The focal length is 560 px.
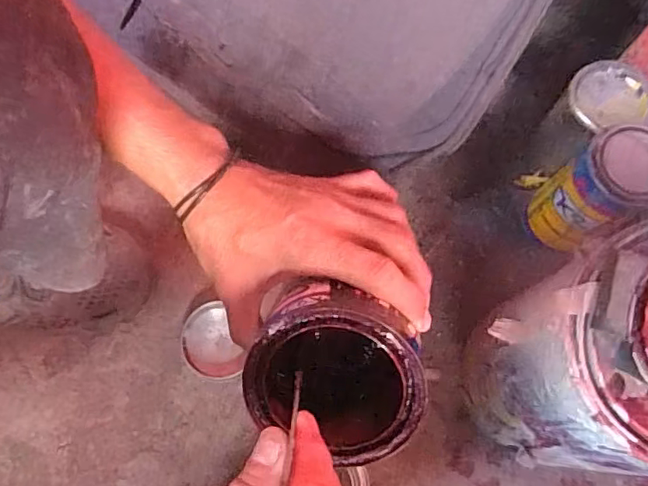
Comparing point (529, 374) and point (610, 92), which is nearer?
point (529, 374)

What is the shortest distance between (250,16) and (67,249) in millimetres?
291

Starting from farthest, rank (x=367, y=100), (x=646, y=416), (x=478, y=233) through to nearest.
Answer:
(x=478, y=233) > (x=367, y=100) > (x=646, y=416)

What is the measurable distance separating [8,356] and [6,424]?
0.211 ft

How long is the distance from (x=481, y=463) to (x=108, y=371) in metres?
0.362

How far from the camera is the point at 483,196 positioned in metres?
0.593

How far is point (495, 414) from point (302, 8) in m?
0.371

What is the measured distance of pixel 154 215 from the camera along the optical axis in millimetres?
573

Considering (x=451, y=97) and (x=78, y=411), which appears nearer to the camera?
(x=451, y=97)

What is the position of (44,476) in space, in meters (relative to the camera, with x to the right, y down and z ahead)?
(-0.260, 0.216, 0.476)

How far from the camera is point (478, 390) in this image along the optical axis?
48.6 centimetres

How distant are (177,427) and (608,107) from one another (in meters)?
0.479

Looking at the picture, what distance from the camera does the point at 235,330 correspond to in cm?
36.1

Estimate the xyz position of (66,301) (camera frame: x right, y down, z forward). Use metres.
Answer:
(-0.235, 0.053, 0.484)

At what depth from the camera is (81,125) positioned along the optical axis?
18.9cm

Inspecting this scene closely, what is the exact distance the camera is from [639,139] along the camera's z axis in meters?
0.464

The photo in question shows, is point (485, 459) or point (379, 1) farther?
point (485, 459)

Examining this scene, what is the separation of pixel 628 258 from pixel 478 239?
0.241 metres

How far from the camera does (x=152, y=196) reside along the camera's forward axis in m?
0.583

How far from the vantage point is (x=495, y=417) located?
46.7 cm

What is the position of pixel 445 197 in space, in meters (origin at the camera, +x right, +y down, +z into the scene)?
(0.121, -0.043, 0.584)

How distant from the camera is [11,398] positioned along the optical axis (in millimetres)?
496

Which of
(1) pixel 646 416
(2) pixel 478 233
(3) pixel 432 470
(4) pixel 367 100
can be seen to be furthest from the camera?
(2) pixel 478 233
